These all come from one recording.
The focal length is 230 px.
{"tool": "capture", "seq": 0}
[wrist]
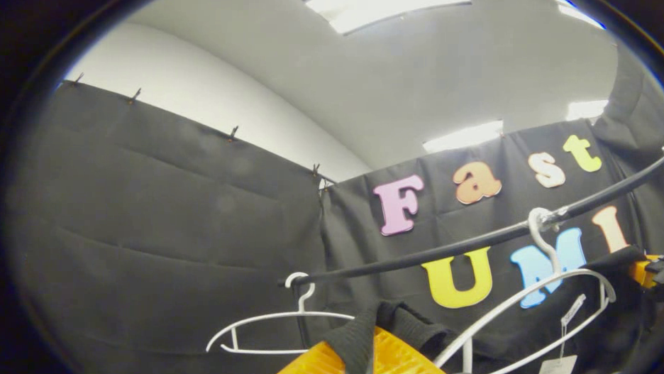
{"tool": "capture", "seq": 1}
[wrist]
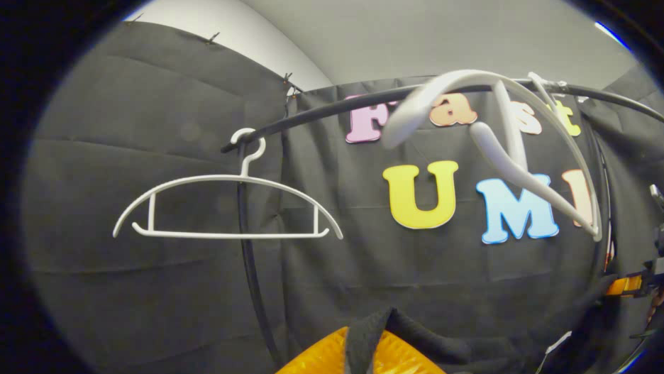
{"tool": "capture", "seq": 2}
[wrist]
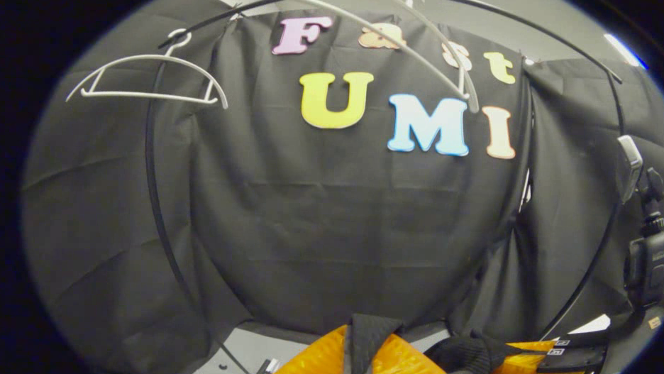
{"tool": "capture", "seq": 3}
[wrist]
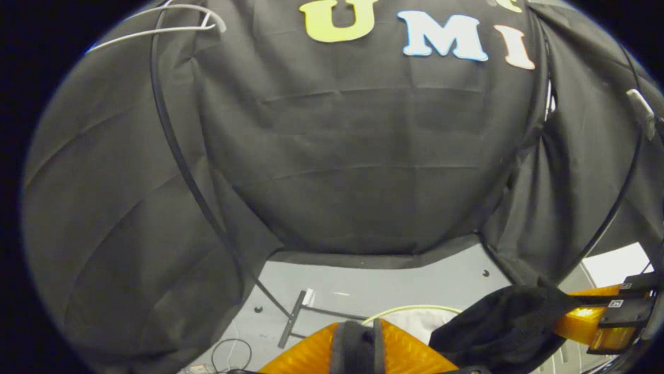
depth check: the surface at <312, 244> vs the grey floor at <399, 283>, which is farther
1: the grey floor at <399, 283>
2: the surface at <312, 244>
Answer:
2: the surface at <312, 244>
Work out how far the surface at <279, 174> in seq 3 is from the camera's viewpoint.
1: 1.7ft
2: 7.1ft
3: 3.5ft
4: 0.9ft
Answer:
3: 3.5ft
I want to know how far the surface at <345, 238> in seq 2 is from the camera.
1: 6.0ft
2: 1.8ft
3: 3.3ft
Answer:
3: 3.3ft
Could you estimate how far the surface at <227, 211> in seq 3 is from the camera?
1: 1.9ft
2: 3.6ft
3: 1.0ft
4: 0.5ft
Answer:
2: 3.6ft
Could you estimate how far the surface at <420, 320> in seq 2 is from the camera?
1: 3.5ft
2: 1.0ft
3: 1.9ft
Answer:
1: 3.5ft
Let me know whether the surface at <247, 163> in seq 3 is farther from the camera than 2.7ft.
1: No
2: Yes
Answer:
2: Yes
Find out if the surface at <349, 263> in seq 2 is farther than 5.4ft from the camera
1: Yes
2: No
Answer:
2: No
